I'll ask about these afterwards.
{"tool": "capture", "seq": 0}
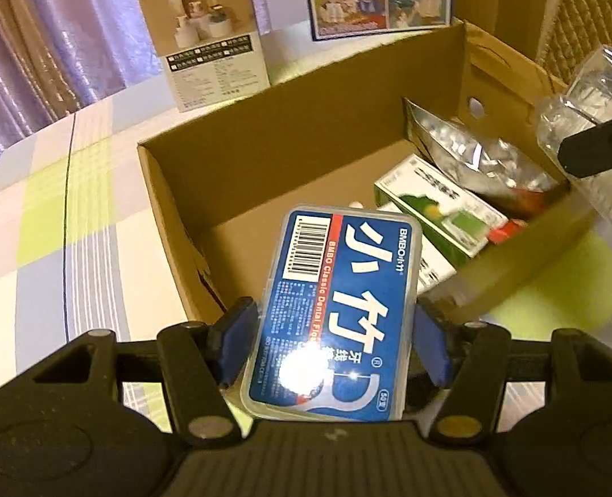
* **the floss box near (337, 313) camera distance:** 149 mm
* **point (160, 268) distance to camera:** 369 mm
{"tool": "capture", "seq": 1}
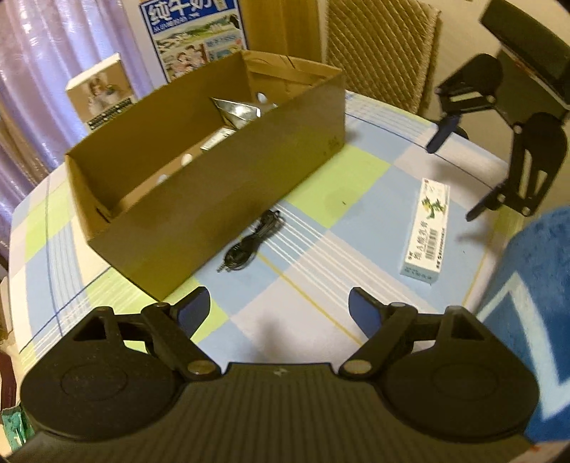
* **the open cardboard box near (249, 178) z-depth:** 246 mm
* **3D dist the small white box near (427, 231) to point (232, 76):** 357 mm
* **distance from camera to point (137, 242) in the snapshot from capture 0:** 389 mm
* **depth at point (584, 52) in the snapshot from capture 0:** 664 mm
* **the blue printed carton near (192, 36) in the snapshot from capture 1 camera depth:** 436 mm
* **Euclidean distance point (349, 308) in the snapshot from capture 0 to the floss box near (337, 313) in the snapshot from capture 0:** 5 mm
